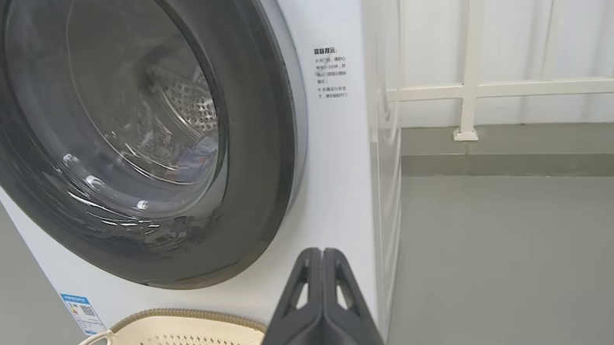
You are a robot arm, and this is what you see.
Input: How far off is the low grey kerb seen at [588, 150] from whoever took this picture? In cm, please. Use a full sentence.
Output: From the viewpoint of this photo, the low grey kerb seen at [588, 150] is 101.5 centimetres away.
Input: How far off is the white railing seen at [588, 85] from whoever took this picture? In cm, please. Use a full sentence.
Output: From the viewpoint of this photo, the white railing seen at [588, 85] is 105.2 centimetres away.
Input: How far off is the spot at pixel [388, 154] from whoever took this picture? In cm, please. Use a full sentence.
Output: From the viewpoint of this photo, the spot at pixel [388, 154] is 53.5 centimetres away.
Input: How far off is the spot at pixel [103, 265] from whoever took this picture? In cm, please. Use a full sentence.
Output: From the viewpoint of this photo, the spot at pixel [103, 265] is 51.5 centimetres away.
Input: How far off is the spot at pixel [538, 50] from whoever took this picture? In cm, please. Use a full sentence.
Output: From the viewpoint of this photo, the spot at pixel [538, 50] is 105.4 centimetres away.
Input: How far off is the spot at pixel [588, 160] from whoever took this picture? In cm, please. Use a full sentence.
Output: From the viewpoint of this photo, the spot at pixel [588, 160] is 101.6 centimetres away.
